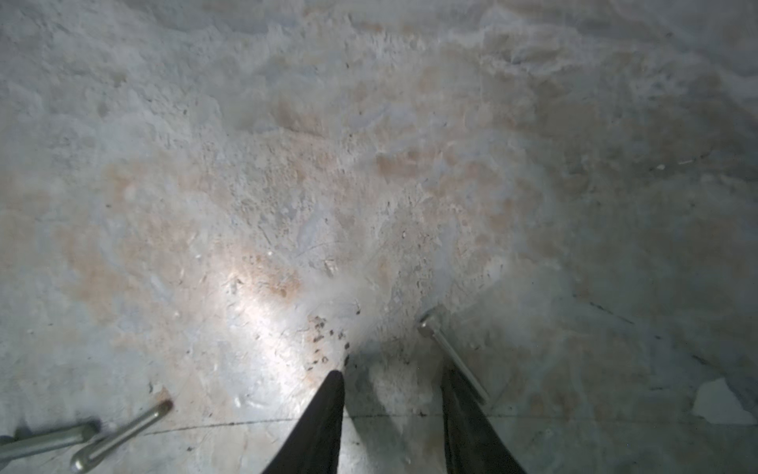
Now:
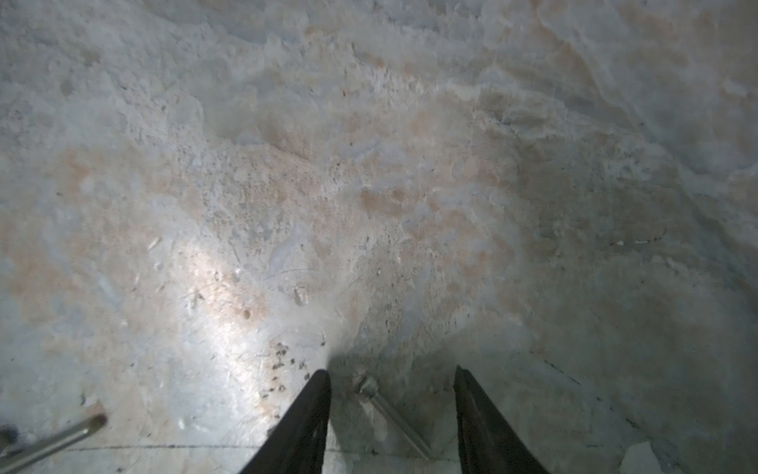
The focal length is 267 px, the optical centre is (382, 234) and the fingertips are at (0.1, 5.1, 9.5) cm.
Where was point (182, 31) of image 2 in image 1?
[192, 37]
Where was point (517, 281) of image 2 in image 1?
[549, 224]
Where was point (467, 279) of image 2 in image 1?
[495, 230]
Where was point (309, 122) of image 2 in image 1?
[318, 100]
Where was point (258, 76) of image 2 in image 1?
[265, 65]
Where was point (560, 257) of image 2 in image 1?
[593, 192]
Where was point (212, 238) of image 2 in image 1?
[243, 225]
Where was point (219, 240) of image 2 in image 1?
[249, 226]
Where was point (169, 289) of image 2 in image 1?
[211, 278]
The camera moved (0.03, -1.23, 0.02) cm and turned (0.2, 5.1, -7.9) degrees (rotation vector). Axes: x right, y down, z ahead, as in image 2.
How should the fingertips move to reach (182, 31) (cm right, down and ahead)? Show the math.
In image 1: (192, 37)
Lens distortion: small
Corrected for the turn = (192, 37) rotated by (-0.2, -5.1, 7.9) degrees = (186, -2)
Disparity in y = -2 - 31 = -33 px
Pixels from centre = -2 - 234 = -236 px
Depth = (focal length · move down - pixels from centre · move ahead) / disparity = (267 · (-1.23) - (-236) · 0.02) / (-33) = (-328.41 - (-4.72)) / (-33) = -323.69 / (-33) = 9.8 cm
Right of the camera ≈ -7.4 cm
Down from the camera ≈ -7.0 cm
From the fingertips = (right, down, depth) - fingertips = (-7.4, -7.0, 9.8) - (0.1, 5.1, 9.5) = (-7.5, -12.1, 0.3) cm
If I closed now, would that point be between the fingertips? no
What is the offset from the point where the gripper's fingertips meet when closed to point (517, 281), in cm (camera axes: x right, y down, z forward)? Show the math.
In image 1: (549, 224)
Lens distortion: small, but non-square pixels can throw off triangulation
Depth by eye ≈ 10.4 cm
Right of the camera = (x - centre x) · depth / focal length = (517 - 382) · 10.4 / 267 = 5.3 cm
Down from the camera = (y - centre y) · depth / focal length = (281 - 234) · 10.4 / 267 = 1.8 cm
From the fingertips = (right, down, depth) - fingertips = (5.3, 1.8, 10.4) - (0.1, 5.1, 9.5) = (5.2, -3.3, 0.9) cm
If I closed now, would that point be between the fingertips? no
